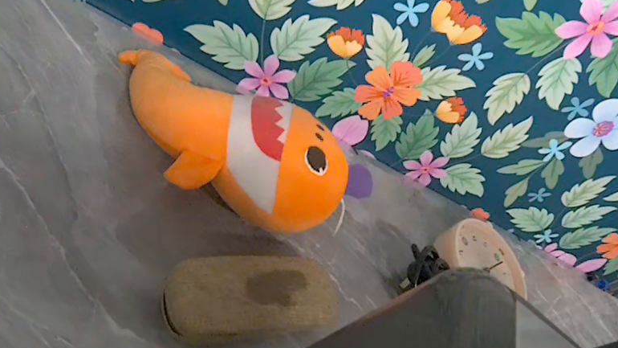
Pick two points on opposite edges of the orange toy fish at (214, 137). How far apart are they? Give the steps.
True span: about 19.4 cm
Opposite edges: (131, 101), (344, 195)
Span in the image = sqrt((344 - 131)^2 + (195 - 101)^2) = 233 px
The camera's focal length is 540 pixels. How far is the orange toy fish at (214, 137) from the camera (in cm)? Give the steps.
Depth = focal length * true span / span in the image = 540 * 19.4 / 233 = 45.0 cm
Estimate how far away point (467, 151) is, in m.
0.69
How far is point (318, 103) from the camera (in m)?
0.63
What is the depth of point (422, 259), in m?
0.56
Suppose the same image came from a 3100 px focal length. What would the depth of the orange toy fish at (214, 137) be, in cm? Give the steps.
Depth = focal length * true span / span in the image = 3100 * 19.4 / 233 = 258.1 cm
